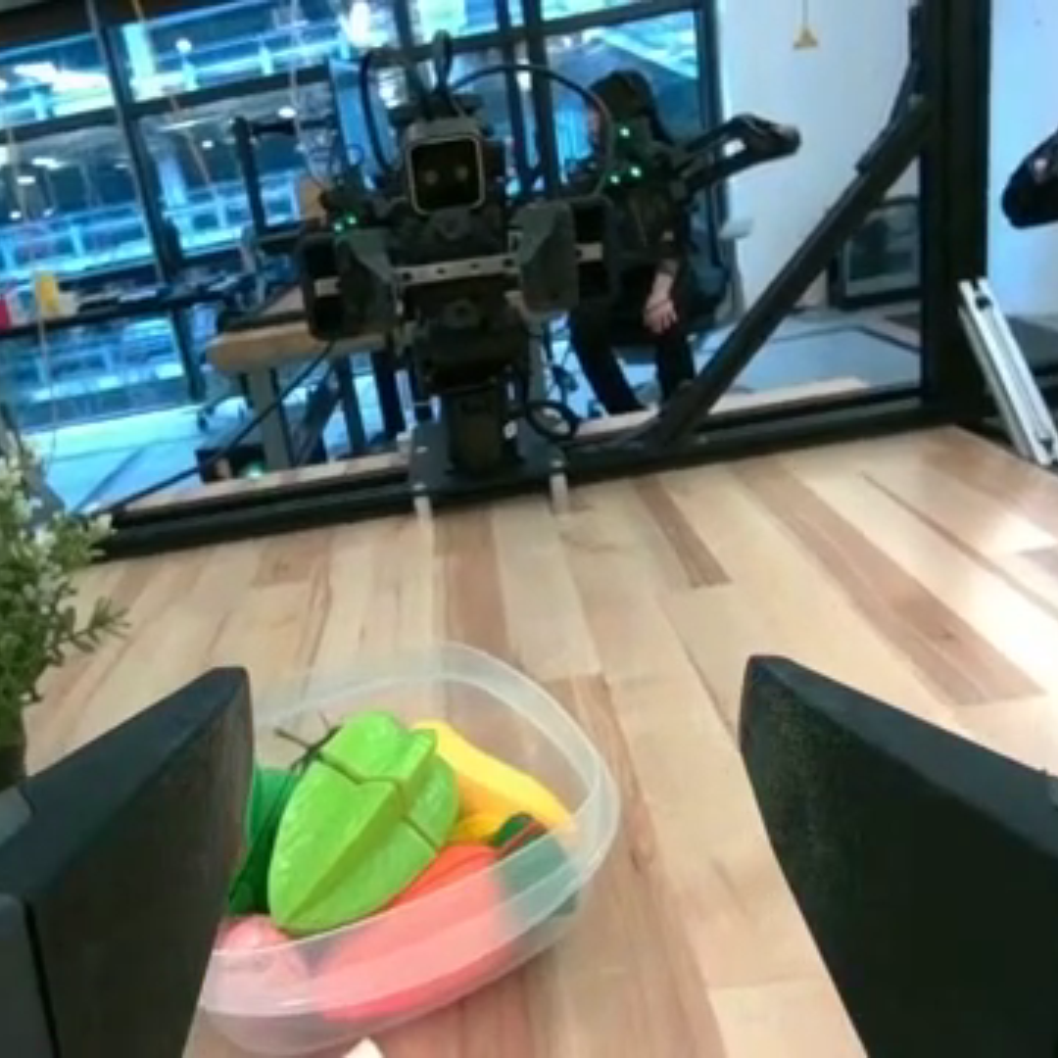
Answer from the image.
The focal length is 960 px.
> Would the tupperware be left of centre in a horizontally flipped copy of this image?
No
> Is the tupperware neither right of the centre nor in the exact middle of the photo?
Yes
